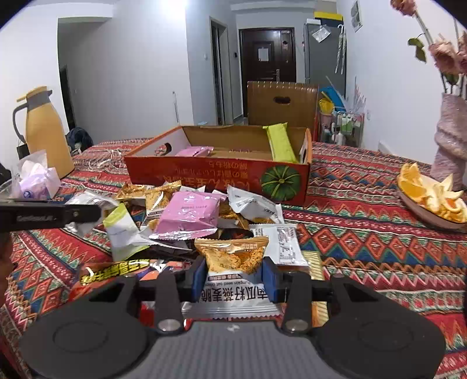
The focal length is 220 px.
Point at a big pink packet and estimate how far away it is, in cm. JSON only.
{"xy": [190, 213], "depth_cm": 23.7}
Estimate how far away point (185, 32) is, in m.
2.015
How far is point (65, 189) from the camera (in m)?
0.441
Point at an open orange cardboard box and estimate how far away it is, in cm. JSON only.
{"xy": [216, 175], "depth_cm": 32.9}
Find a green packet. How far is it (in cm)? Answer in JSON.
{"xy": [280, 143], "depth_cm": 42.0}
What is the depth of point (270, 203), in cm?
30.3
